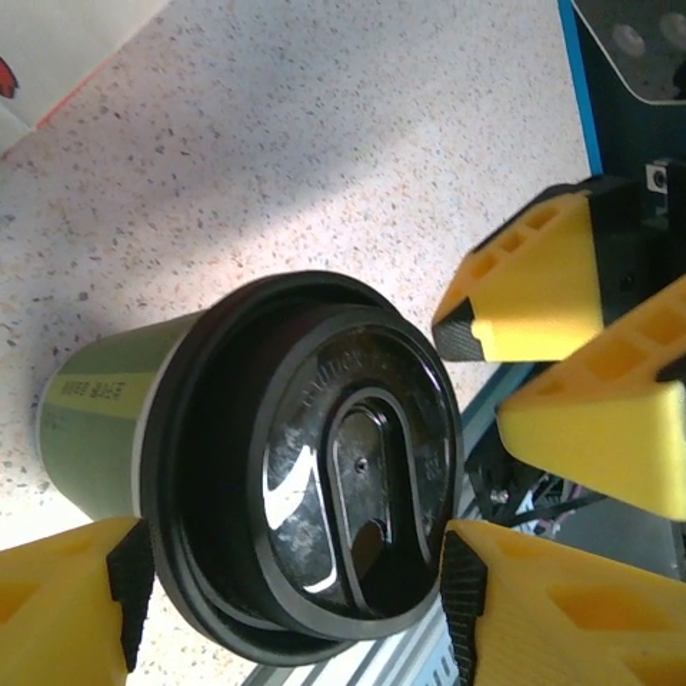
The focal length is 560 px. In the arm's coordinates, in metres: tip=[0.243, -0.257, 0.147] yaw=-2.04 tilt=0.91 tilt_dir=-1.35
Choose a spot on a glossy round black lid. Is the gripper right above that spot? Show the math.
Glossy round black lid: at (307, 479)
Spot straight below the gripper: (250, 532)
Gap right in the picture ≈ 0.013 m
Gap up in the picture ≈ 0.009 m
Picture right, in the arm's axes = (cos(yaw), sin(yaw)) = (cos(-2.04), sin(-2.04)) = (-0.452, -0.892)
Picture up, in the arm's axes = (-sin(yaw), cos(yaw)) = (0.892, -0.452)
Move = gap right × picture right + gap up × picture up = 0.013 × (-0.452, -0.892) + 0.009 × (0.892, -0.452) = (0.002, -0.016) m
Goal = tip + move = (0.243, -0.257) + (0.002, -0.016) = (0.245, -0.273) m
Distance to move = √(0.002² + (-0.016)²) = 0.016 m
Lined up (within 0.02 m)? 0.016 < 0.02, so yes
